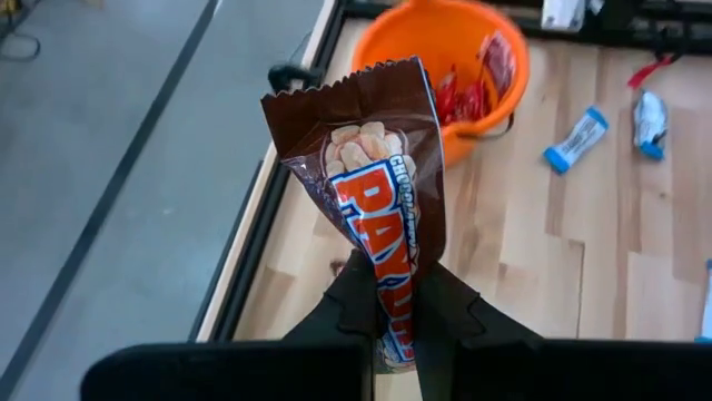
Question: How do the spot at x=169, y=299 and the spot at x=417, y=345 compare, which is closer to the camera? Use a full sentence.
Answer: Between the spot at x=169, y=299 and the spot at x=417, y=345, the lens is nearest to the spot at x=417, y=345.

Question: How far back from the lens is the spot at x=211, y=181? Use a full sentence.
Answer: The distance from the camera to the spot at x=211, y=181 is 1.44 metres.

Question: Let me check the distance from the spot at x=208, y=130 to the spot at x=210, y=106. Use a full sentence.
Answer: From the spot at x=208, y=130 to the spot at x=210, y=106 it is 0.13 metres.

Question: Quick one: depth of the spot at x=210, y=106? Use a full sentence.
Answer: The distance between the lens and the spot at x=210, y=106 is 1.58 metres.

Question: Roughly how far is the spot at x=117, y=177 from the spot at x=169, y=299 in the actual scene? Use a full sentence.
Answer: A straight line from the spot at x=117, y=177 to the spot at x=169, y=299 would be 0.61 metres long.

